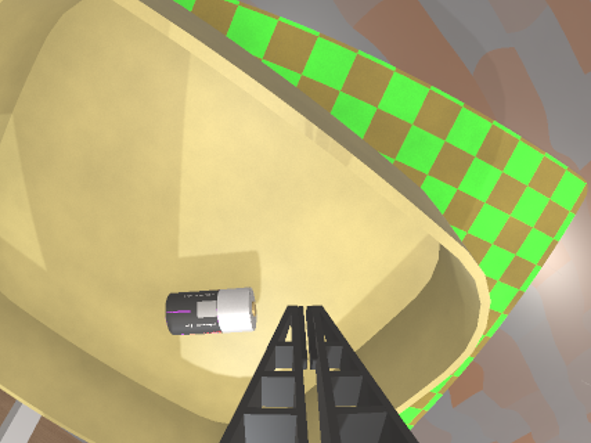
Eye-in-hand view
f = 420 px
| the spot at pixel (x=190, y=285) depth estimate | 10 in. |
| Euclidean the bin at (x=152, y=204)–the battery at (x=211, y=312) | 3 in. |
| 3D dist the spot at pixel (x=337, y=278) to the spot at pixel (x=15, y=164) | 8 in. |
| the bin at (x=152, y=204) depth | 9 in. |
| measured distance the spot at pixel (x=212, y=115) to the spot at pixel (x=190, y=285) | 4 in. |
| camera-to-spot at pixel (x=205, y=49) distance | 5 in. |
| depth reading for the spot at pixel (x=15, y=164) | 8 in. |
